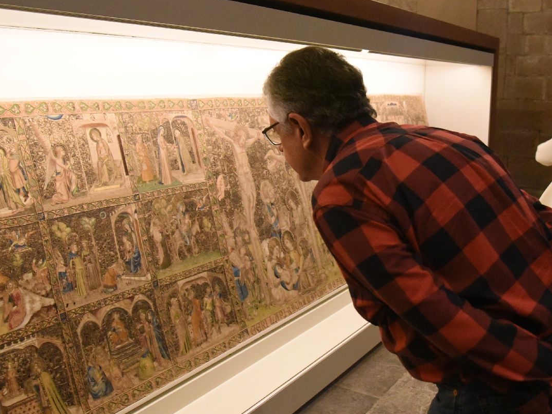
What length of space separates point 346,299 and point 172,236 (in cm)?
150

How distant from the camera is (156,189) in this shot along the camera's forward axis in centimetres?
247

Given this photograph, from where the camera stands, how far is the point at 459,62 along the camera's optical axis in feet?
12.5

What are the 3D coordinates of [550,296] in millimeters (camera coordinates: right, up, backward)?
(573, -189, -1137)

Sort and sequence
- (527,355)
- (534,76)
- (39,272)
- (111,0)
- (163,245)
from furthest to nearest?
(534,76)
(163,245)
(39,272)
(111,0)
(527,355)

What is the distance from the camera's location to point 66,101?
221cm

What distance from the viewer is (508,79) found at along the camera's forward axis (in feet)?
19.6

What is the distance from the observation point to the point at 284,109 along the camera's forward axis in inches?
52.0

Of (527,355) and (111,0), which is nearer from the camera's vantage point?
(527,355)

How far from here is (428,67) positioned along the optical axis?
170 inches

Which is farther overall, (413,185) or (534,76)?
(534,76)

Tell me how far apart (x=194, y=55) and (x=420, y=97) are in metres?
2.26

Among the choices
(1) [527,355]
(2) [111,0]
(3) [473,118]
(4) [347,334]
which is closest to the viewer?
(1) [527,355]

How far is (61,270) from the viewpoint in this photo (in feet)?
6.97

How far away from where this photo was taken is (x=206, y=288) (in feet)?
8.63

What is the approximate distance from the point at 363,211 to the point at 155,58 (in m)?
1.71

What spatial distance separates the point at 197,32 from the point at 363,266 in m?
1.46

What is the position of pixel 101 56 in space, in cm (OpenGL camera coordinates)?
(-68, 59, -229)

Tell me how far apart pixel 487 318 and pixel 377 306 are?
217 millimetres

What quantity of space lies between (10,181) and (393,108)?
2.66 m

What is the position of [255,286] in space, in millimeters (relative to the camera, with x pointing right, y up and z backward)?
(-96, -393, -2895)

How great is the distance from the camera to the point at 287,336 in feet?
10.2
